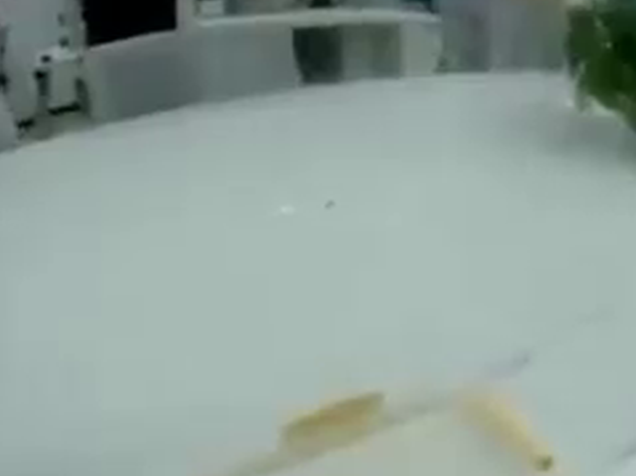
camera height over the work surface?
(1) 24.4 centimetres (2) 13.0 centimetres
1
